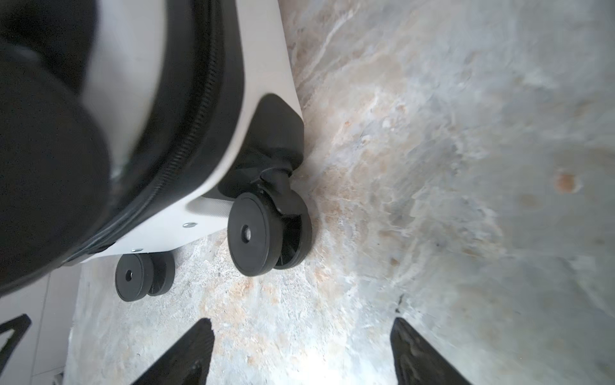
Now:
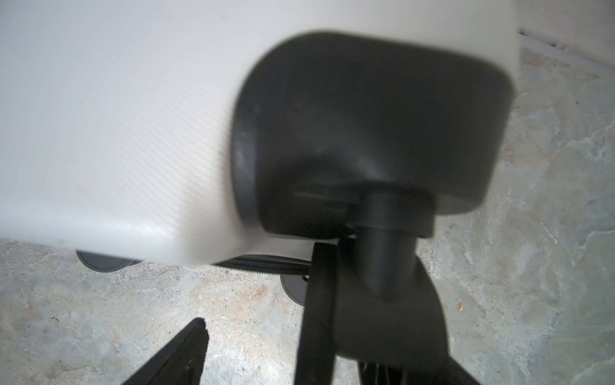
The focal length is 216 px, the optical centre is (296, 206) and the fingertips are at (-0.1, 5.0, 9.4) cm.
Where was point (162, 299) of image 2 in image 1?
[185, 319]
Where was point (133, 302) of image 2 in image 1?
[170, 328]
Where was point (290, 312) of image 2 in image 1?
[279, 299]
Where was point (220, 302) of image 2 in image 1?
[220, 308]
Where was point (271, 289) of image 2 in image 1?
[256, 279]
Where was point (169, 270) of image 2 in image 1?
[185, 289]
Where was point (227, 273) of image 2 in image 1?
[220, 275]
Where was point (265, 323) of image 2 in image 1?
[259, 321]
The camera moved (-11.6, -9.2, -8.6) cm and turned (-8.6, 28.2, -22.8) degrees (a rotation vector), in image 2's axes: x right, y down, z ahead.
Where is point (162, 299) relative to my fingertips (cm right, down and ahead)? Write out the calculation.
In image 1: (185, 319)
Lens distortion: small
With the camera's turn undone = (185, 319) rotated by (8.6, -28.2, 22.8) degrees = (-57, 230)
Parallax in x = -57 - 162 = -219 px
Pixels from centre = -57 - 296 = -353 px
Depth = (focal length × move right - pixels from centre × move ahead) / parallax = (216 × (-11.6) - (-353) × (-8.6)) / (-219) = (-2505.6 - 3035.8) / (-219) = -5541.4 / (-219) = 25.3 cm
Right of the camera ≈ -15.6 cm
Down from the camera ≈ 10.0 cm
From the fingertips = (right, down, depth) - fingertips = (-15.6, 10.0, 25.3) - (-0.1, 5.0, 9.4) = (-15.5, 5.0, 15.9) cm
Between the fingers? no
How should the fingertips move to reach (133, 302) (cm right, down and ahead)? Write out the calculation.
In image 1: (170, 328)
Lens distortion: small
With the camera's turn undone = (170, 328) rotated by (8.6, -28.2, 22.8) degrees = (-102, 236)
Parallax in x = -102 - 133 = -235 px
Pixels from centre = -102 - 296 = -398 px
Depth = (focal length × move right - pixels from centre × move ahead) / parallax = (216 × (-11.6) - (-398) × (-8.6)) / (-235) = (-2505.6 - 3422.8) / (-235) = -5928.4 / (-235) = 25.2 cm
Right of the camera ≈ -19.1 cm
Down from the camera ≈ 10.3 cm
From the fingertips = (right, down, depth) - fingertips = (-19.1, 10.3, 25.2) - (-0.1, 5.0, 9.4) = (-19.0, 5.3, 15.8) cm
Between the fingers? no
